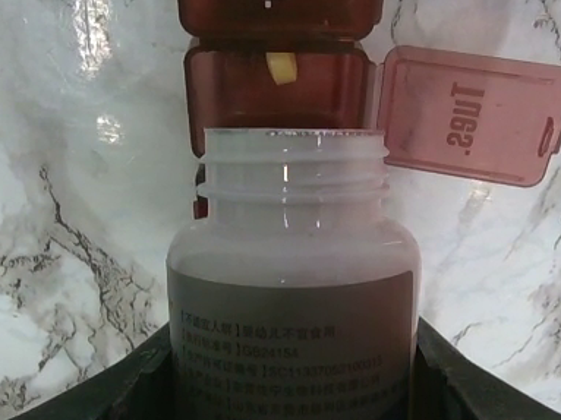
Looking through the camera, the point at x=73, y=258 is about 17.7 centimeters away.
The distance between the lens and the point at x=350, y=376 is 9.7 centimeters.
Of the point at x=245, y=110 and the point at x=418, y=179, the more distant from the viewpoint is the point at x=418, y=179.
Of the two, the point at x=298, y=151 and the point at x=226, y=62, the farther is the point at x=226, y=62.
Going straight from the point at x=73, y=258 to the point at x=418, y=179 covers 10.5 centimeters.
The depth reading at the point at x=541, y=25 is 13.8 centimeters.
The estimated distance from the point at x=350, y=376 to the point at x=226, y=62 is 6.7 centimeters.
